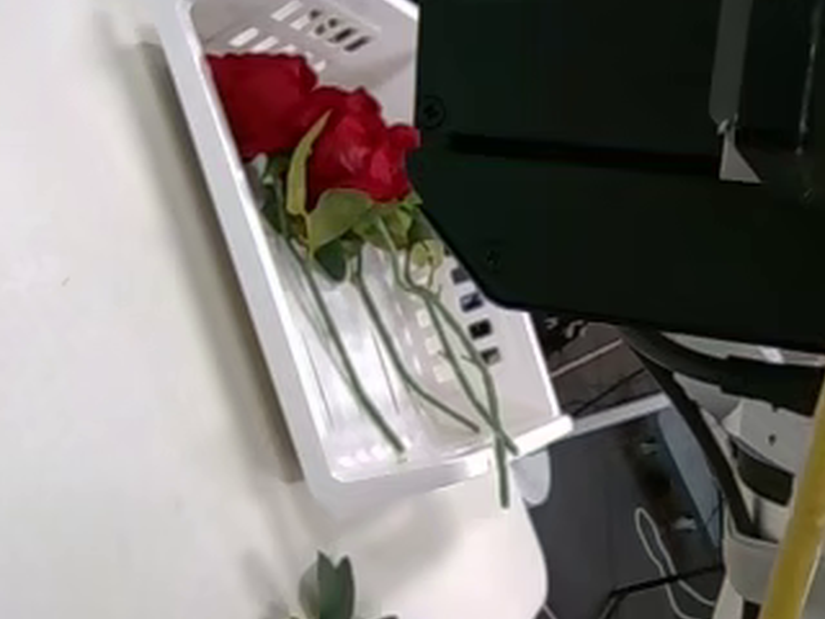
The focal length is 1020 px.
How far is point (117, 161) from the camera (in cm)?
59.5
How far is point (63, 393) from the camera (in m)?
0.505
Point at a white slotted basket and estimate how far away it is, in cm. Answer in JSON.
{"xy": [339, 19], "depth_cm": 74.1}
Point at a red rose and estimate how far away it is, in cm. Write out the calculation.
Position in the image: (261, 104)
Edges: (262, 55), (262, 153)
Span in the image = 153 - 55 = 98 px
True span ≈ 6.1 cm
Distance from the camera = focal length * true span / span in the image = 1020 * 6.1 / 98 = 63.5 cm
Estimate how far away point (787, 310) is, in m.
0.128
